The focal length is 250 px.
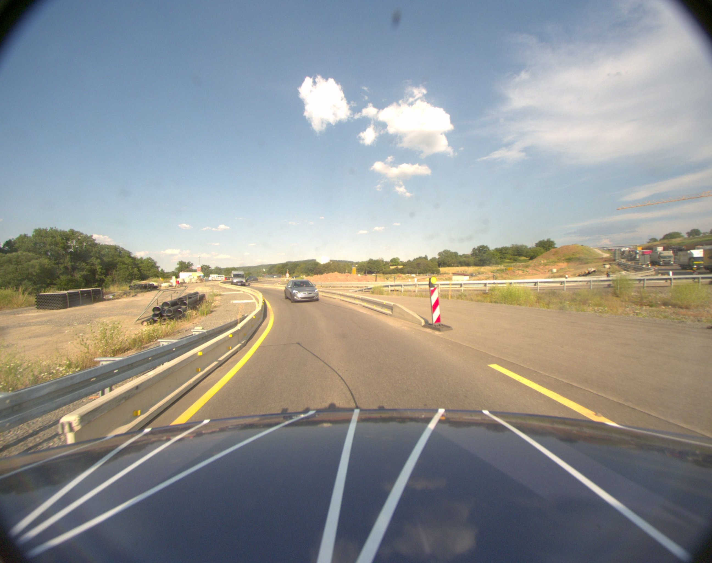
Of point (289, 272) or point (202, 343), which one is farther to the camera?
point (289, 272)

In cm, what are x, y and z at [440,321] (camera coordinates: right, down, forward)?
(292, 129, 875)

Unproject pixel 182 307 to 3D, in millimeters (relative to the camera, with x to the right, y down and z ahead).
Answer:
(-8961, 1173, 12787)

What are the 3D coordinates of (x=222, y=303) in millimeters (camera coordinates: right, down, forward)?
(-9129, 1325, 16963)

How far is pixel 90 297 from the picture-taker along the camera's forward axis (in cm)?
1972

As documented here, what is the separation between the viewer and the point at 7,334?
10.5 m

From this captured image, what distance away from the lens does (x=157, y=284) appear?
43.9 metres

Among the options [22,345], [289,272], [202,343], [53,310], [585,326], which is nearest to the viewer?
[202,343]

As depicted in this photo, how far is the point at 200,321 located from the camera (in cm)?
1161

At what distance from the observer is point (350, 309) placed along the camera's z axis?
42.0 ft

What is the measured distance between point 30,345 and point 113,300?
1657cm

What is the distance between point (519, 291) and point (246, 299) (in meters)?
18.7

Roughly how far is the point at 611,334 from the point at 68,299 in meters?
28.1

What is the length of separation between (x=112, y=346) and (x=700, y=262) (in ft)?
247

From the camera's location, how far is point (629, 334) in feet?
19.3

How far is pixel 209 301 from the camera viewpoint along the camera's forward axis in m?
18.1

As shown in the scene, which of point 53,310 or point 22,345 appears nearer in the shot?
point 22,345

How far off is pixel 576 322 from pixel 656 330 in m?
1.53

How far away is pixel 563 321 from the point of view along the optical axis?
25.3 ft

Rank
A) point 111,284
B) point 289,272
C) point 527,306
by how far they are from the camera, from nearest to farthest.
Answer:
point 527,306, point 111,284, point 289,272

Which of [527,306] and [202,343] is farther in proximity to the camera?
[527,306]

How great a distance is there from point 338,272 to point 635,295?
2603 inches

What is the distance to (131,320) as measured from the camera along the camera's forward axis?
519 inches
